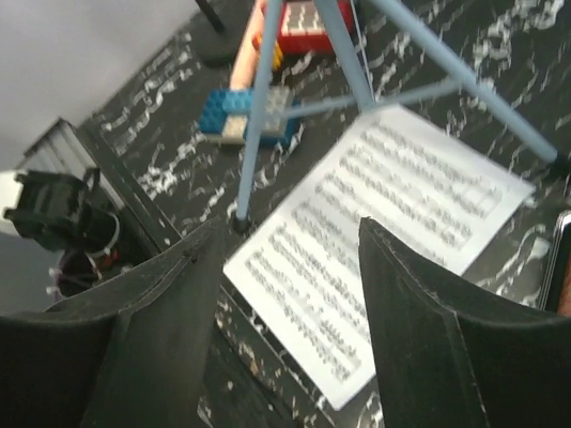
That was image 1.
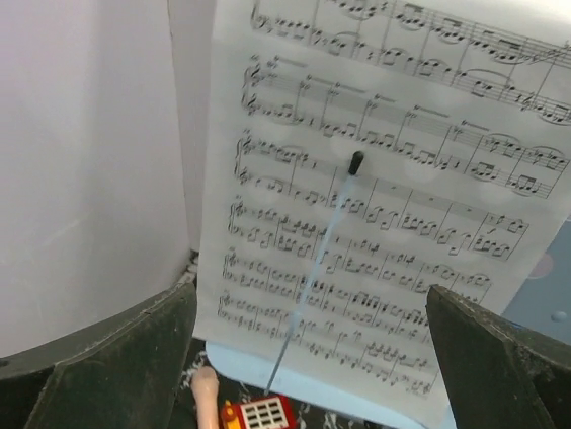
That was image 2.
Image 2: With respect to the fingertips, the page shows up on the right side of the frame.
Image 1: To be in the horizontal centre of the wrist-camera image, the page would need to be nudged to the left.
